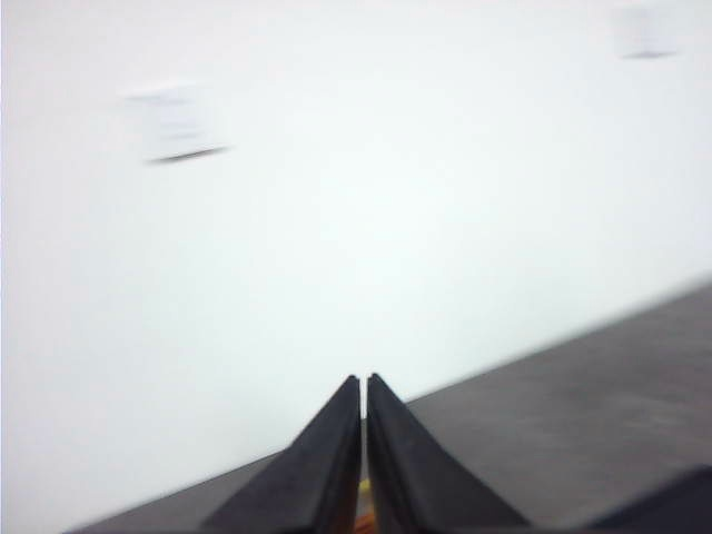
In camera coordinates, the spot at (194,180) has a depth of 67.3 centimetres.
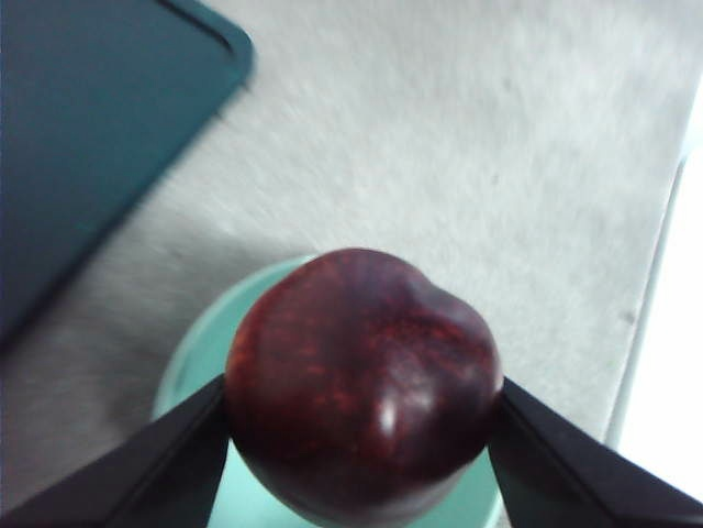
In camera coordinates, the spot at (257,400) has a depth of 9.6 centimetres.
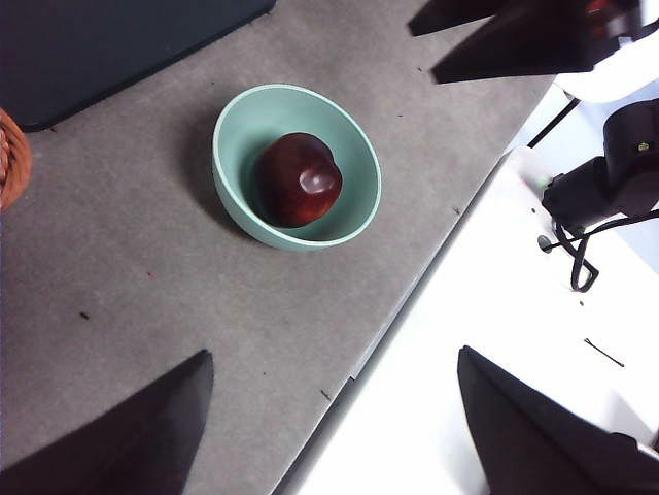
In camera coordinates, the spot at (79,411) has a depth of 25.4 centimetres.
